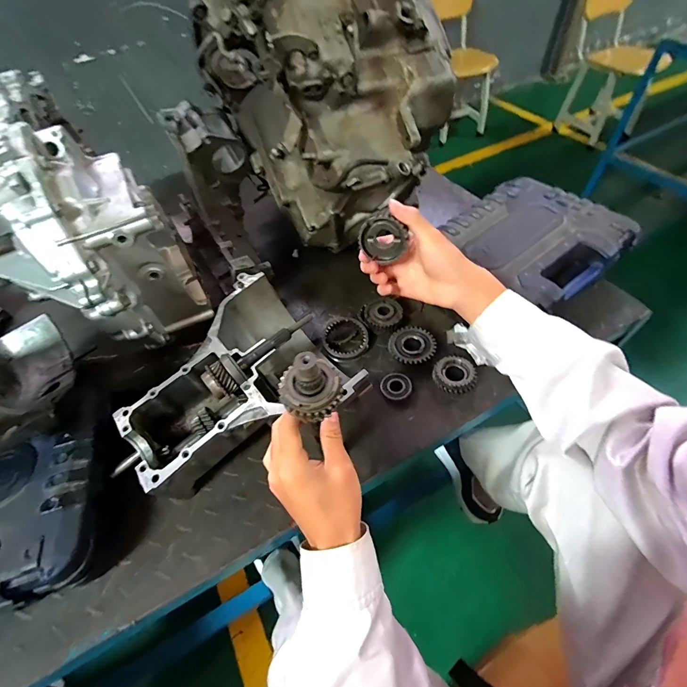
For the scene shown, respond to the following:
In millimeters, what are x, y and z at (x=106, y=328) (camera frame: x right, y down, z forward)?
(-352, -23, 533)

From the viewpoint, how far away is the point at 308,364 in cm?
29.0

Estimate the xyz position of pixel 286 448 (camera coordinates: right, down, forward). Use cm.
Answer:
(-5.3, 9.7, 33.0)

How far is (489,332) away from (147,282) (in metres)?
0.484

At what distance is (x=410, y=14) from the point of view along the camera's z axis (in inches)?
20.91

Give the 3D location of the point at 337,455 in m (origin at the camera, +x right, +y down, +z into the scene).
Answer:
(-0.006, 0.105, 0.338)

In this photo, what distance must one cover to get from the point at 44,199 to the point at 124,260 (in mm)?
103

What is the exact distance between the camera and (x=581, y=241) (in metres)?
0.639

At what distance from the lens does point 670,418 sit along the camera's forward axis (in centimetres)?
33.7

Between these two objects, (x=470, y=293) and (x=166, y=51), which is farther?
(x=166, y=51)

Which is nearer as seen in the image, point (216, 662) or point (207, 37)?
point (207, 37)

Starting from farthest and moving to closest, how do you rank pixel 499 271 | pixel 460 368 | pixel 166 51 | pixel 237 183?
1. pixel 166 51
2. pixel 237 183
3. pixel 499 271
4. pixel 460 368

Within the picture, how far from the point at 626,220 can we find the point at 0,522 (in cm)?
103.6

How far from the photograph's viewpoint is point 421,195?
0.906m

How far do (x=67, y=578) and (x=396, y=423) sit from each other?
44.7 centimetres

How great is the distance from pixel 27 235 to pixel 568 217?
33.51 inches

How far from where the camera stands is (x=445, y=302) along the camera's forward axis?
43.8 cm

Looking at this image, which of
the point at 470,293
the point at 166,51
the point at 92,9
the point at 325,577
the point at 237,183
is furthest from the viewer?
the point at 166,51

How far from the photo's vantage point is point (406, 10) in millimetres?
528

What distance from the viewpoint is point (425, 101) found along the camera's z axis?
590mm

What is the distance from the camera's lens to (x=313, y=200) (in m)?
0.673

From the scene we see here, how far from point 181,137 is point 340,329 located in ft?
1.425

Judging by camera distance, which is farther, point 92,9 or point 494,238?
point 92,9
